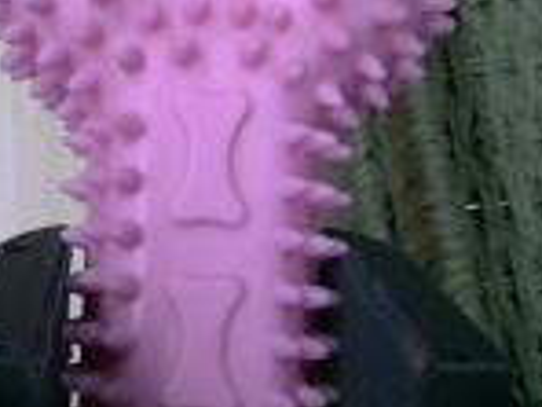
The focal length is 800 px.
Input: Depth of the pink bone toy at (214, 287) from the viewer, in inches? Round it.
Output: approx. 3 inches
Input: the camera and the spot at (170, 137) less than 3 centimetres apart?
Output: no
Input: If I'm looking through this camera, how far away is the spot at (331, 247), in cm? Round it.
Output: approx. 8 centimetres
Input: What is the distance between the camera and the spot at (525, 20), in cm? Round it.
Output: approx. 29 centimetres
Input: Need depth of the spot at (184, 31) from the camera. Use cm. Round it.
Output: approx. 7 centimetres
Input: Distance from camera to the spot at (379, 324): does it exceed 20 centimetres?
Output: no
